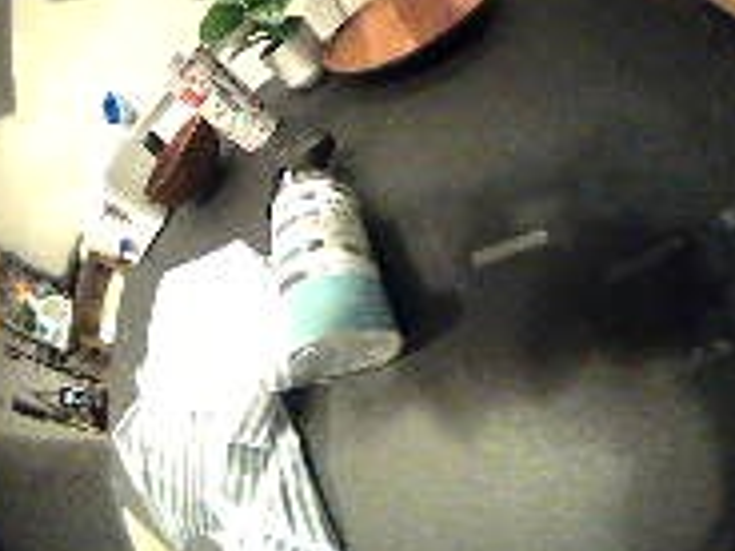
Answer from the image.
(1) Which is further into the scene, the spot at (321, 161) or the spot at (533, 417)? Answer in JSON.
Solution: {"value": "spot at (321, 161)"}
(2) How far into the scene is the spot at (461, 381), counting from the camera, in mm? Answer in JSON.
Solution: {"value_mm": 178}
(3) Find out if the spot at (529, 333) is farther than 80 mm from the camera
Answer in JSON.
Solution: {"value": true}
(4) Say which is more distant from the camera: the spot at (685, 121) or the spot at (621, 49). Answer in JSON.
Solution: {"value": "spot at (621, 49)"}
